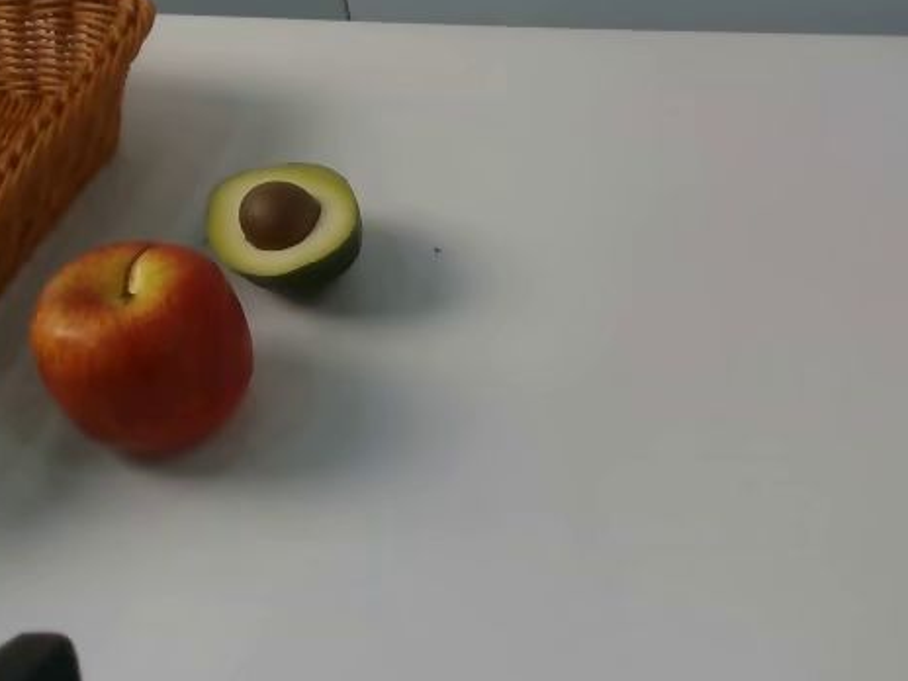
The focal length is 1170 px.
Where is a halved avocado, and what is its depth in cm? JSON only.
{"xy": [284, 224], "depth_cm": 49.8}
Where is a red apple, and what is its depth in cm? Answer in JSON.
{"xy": [143, 345], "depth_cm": 42.7}
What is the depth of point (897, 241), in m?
0.527
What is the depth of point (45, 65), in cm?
62.0
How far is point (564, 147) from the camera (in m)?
0.587
